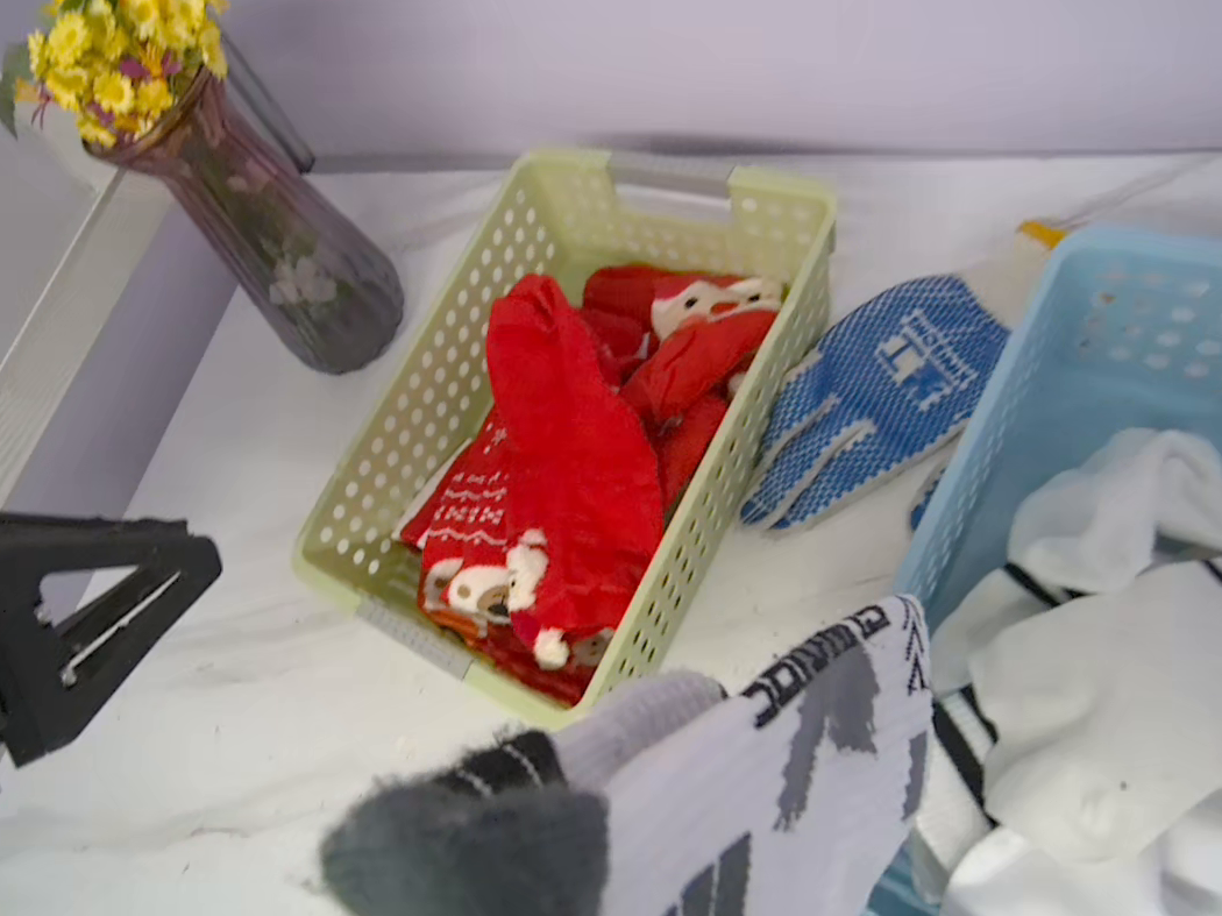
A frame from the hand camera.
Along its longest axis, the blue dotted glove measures one hundred sixty millimetres.
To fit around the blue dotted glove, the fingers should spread seventy-nine millimetres.
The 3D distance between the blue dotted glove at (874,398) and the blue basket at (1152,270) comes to one hundred twenty-nine millimetres.
